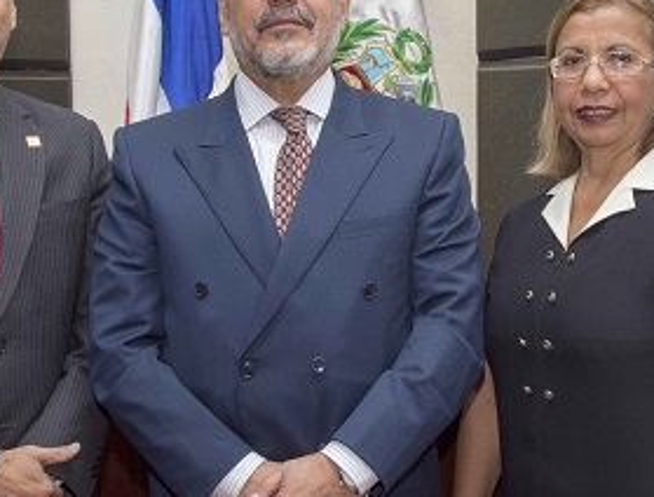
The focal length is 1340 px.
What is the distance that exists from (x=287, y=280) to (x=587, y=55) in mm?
482

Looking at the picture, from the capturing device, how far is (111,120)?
3905mm

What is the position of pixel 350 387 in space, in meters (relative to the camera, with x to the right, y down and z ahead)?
(0.03, 0.17, 1.67)

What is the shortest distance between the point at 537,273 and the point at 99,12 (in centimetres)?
245

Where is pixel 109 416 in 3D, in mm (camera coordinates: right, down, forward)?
(-290, 224, 1811)

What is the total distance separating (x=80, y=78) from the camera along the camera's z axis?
3.86m

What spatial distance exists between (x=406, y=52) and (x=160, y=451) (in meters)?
1.77

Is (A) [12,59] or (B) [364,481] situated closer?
(B) [364,481]

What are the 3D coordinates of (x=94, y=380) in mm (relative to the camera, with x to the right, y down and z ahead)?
(-292, 168, 1718)

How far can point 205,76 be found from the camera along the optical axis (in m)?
3.34

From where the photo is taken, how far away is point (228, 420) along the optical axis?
168 centimetres

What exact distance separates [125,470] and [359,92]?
700 millimetres

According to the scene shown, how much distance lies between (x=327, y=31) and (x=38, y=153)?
427 mm

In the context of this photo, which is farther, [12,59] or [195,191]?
[12,59]

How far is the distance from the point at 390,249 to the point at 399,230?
0.09 ft

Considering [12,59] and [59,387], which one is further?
[12,59]

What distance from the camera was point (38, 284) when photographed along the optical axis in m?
1.81

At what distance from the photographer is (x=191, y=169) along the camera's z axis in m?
1.74

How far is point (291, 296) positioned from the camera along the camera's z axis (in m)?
1.66

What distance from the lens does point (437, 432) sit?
65.4 inches

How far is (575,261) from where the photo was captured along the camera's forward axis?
5.45ft
